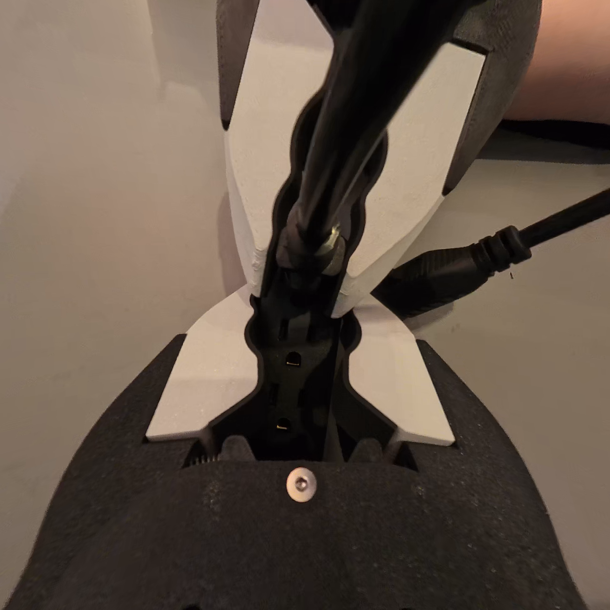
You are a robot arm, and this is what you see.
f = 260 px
Prompt: Say the depth of the point at (456, 312). Reply in plain English.
Response: Somewhere near 16.5 centimetres.

Prompt: Give me the direct distance from the point at (210, 215) to the point at (543, 381). Reply in plain English.
Response: approx 23.3 centimetres

Prompt: depth from camera for the point at (154, 417)
Reply in plain English.
Response: It's 6.4 centimetres away.

Prompt: From the camera, how far is the point at (609, 199)? Reply in plain English.
Response: It's 8.3 centimetres away.

Prompt: What is the depth value of the point at (543, 381)? Reply in plain English.
Response: 16.0 centimetres or so.

Prompt: What distance separates the point at (456, 312) from the point at (17, 574)? Reply in plain English.
Response: They're about 25.3 centimetres apart.

Prompt: Checking: how far is the point at (17, 574) from my camera right now? Reply in plain English.
Response: I'd estimate 10.9 centimetres.

